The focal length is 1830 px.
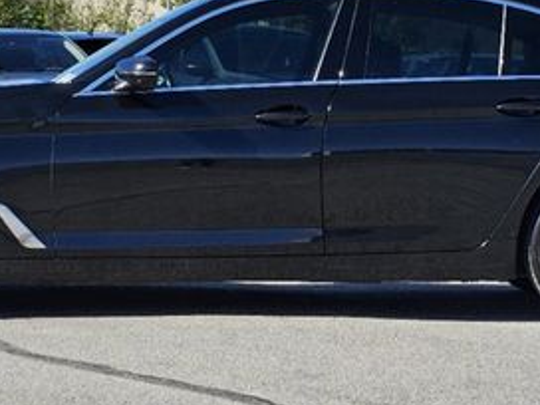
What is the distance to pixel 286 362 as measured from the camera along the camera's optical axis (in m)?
7.46

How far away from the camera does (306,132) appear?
27.9ft

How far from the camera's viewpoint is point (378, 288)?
10.0 meters

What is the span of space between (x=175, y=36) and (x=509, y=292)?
2446 millimetres

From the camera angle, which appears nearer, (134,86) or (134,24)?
(134,86)

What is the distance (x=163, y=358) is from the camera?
753 centimetres

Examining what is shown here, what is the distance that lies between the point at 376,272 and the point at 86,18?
4882cm

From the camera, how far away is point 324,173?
8.50 metres

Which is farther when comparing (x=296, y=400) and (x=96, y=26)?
(x=96, y=26)

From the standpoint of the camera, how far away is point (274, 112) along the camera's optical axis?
8507 mm

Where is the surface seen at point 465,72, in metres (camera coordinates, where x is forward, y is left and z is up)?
(8.64, -0.93, 0.62)

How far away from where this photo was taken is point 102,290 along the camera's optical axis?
31.7ft

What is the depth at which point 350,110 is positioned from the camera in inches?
335

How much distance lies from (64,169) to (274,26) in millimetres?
1210

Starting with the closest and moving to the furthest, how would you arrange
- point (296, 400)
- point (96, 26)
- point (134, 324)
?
1. point (296, 400)
2. point (134, 324)
3. point (96, 26)

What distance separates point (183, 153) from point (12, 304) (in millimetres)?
1330

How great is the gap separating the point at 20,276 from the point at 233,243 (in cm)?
101

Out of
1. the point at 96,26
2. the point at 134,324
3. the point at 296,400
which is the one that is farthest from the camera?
the point at 96,26

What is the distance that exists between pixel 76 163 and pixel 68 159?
0.04m

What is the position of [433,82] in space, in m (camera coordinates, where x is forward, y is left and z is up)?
(8.59, -0.77, 0.57)

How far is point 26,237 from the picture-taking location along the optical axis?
8524mm

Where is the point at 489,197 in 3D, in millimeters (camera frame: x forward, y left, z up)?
(8542, -1026, 23)
